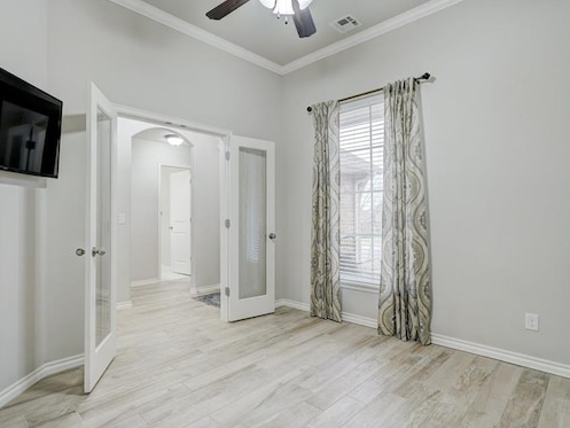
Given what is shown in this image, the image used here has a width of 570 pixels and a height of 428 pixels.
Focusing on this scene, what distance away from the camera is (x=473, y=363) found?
108 inches

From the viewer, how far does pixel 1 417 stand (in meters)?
1.89

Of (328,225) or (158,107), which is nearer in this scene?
(158,107)

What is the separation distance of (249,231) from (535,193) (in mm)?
2771

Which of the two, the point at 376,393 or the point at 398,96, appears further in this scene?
the point at 398,96

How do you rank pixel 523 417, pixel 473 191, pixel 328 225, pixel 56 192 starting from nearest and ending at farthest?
1. pixel 523 417
2. pixel 56 192
3. pixel 473 191
4. pixel 328 225

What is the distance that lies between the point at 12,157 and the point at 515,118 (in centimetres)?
372

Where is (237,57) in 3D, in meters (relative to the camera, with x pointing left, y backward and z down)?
(0.58, -3.93, -1.89)

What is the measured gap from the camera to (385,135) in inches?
133

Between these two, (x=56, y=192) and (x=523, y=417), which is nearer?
(x=523, y=417)

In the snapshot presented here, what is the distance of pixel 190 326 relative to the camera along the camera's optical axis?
3.54 m

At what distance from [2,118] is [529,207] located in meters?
3.79

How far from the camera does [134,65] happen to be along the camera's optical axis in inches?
117

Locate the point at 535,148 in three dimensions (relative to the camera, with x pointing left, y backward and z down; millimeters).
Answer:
(-1969, -2664, -517)

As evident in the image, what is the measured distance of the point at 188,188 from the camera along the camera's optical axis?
22.4ft

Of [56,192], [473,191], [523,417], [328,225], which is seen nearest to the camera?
[523,417]

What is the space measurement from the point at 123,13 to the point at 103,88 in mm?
757

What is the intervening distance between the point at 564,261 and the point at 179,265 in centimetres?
623

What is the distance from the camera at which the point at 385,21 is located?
340cm

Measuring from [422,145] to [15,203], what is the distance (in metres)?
3.38

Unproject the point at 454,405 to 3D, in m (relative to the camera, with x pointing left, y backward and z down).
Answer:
(-1.07, -2.11, 1.22)

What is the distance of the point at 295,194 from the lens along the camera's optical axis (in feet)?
14.1

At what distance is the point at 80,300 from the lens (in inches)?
103
